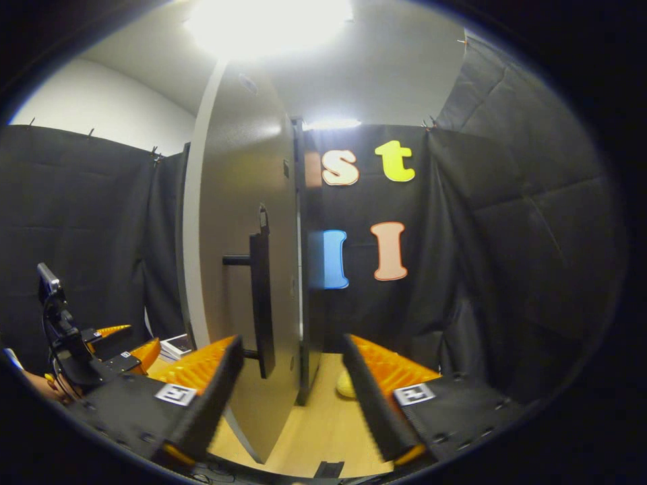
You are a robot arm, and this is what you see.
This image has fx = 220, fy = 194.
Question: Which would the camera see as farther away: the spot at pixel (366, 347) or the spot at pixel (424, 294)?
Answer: spot at pixel (424, 294)

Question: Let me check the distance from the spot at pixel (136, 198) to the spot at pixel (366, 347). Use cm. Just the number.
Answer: 180.0

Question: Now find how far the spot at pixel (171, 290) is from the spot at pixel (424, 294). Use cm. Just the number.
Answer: 142.8

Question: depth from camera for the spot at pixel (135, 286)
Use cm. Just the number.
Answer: 101.7

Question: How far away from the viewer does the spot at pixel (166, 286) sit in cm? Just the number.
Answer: 104.2

